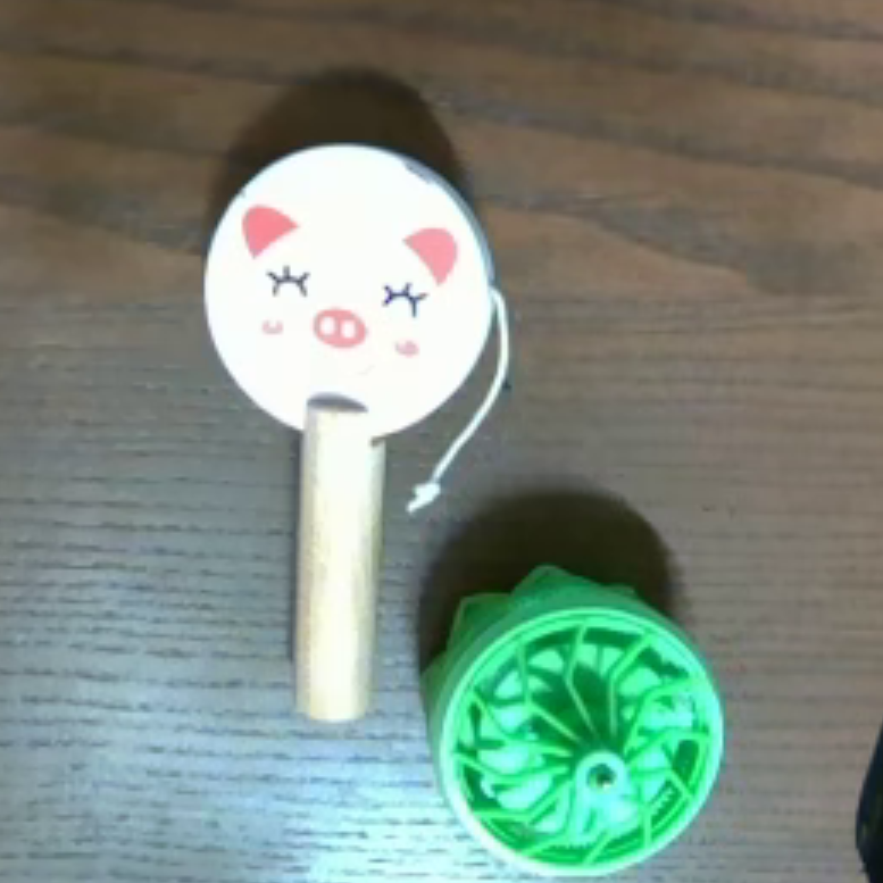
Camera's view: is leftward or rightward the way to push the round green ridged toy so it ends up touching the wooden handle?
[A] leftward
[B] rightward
A

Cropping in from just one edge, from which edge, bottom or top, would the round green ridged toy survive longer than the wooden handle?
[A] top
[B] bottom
A

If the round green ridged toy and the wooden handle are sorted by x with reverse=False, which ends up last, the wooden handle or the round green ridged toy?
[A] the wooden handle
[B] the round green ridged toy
B

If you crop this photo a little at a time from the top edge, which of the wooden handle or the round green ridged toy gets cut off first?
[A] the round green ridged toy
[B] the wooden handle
B

